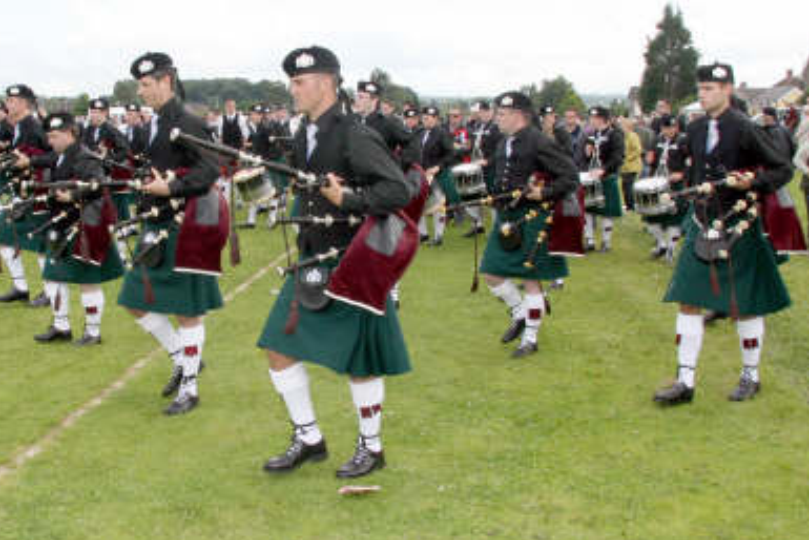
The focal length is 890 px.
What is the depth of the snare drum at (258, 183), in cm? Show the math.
Edges: (245, 168), (264, 203)
Real size ≈ 28.2 cm
Apparent size = √((264 − 245)² + (203 − 168)²) = 40 px
Depth = focal length × real size ÷ apparent size = 890 × 28.2 ÷ 40 = 627.5 cm
